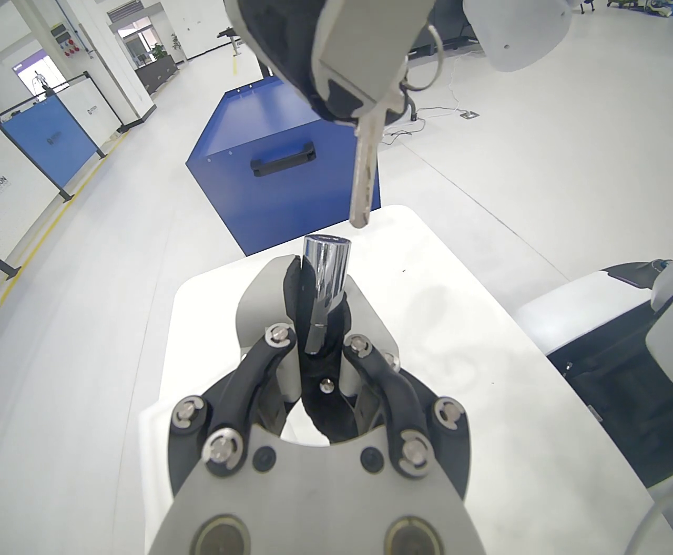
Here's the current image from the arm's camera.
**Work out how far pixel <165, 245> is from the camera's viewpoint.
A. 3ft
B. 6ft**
B

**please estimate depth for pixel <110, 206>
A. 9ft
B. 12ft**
A

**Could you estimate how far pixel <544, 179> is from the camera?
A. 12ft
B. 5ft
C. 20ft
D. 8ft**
B

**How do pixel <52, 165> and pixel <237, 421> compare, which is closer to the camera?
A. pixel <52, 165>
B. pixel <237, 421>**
B

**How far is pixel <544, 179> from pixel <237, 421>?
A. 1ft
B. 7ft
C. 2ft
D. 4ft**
B

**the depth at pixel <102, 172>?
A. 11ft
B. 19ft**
A

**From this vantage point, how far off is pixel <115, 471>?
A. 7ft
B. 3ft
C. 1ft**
B

